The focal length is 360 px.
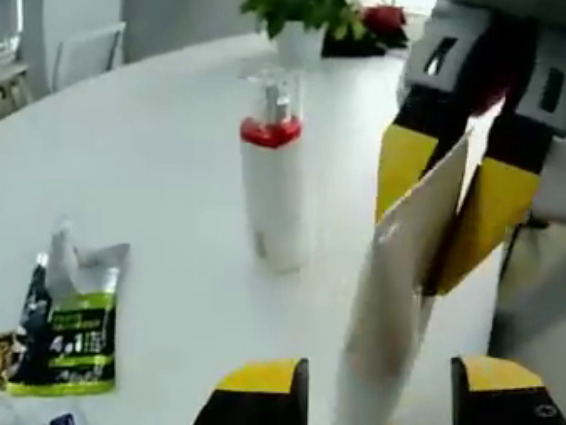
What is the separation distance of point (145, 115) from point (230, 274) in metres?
0.473

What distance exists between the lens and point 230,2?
2320mm

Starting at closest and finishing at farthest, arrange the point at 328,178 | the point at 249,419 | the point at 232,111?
1. the point at 249,419
2. the point at 328,178
3. the point at 232,111

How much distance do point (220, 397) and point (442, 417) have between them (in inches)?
6.98

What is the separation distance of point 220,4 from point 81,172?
2.415m

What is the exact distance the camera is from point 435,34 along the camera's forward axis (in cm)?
13.3

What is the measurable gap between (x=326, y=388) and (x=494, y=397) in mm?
166

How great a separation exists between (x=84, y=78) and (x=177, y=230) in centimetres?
106.7

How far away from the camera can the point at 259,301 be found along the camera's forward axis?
0.928 ft

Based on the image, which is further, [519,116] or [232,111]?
[232,111]

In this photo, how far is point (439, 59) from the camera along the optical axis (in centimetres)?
12.7

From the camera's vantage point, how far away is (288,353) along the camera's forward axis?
24.2cm

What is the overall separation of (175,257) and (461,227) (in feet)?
0.906

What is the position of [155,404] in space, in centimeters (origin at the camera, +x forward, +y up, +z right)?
(20.9, -12.8, -9.5)

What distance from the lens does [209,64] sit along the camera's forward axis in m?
0.986

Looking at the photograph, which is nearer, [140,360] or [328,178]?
[140,360]

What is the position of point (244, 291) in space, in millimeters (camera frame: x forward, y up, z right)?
(292, -65, -34)

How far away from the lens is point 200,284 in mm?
300

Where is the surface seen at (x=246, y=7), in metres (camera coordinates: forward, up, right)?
(0.887, 0.569, -0.133)

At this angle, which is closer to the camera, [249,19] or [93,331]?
[93,331]

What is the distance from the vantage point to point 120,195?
0.416 metres

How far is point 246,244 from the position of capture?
0.339m

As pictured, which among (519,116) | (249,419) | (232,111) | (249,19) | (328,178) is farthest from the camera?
(249,19)
